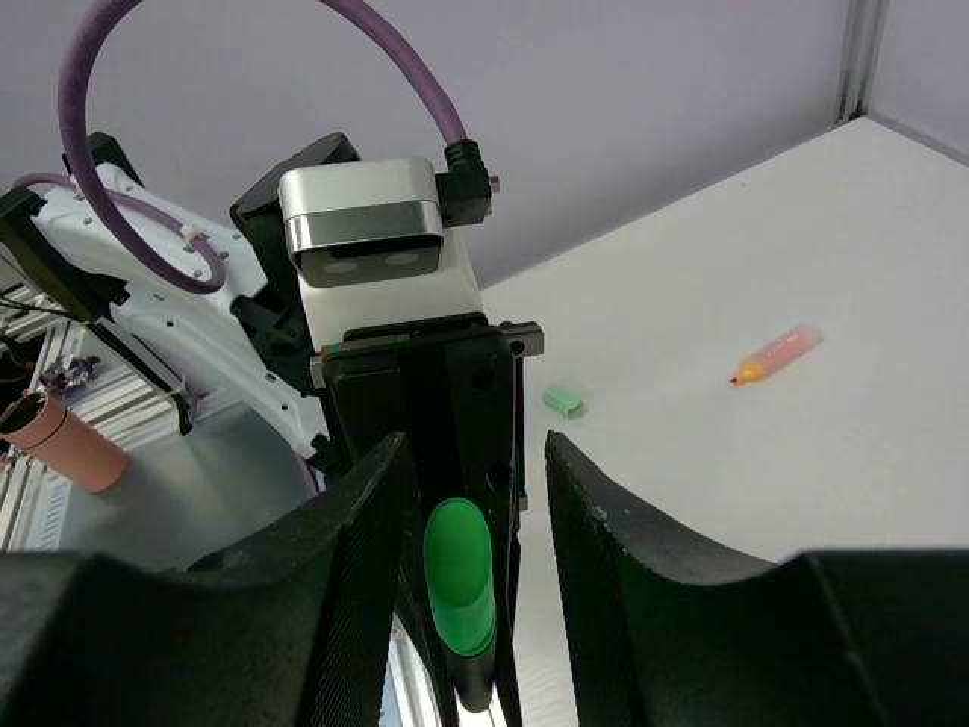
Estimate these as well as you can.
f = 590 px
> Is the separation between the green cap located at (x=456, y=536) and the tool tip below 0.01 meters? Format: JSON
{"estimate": false}
